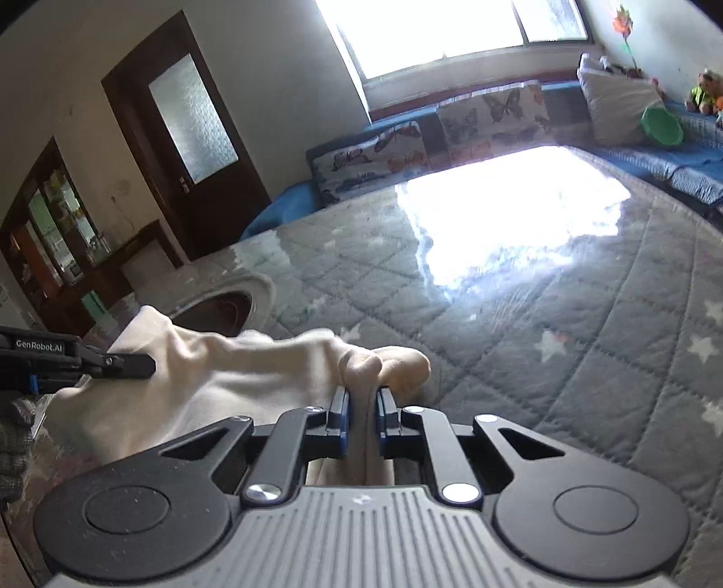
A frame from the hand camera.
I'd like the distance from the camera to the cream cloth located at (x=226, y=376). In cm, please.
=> Close to 21.5 cm.
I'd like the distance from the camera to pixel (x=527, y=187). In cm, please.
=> Close to 35.9 cm.
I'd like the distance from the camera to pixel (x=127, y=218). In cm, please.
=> Close to 218.8 cm.
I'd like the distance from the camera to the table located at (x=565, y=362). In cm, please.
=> Close to 15.7 cm.
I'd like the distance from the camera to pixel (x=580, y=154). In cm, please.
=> Close to 39.7 cm.
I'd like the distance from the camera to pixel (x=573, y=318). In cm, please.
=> Close to 17.8 cm.
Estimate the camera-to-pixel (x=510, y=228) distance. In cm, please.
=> 29.3 cm from the camera.
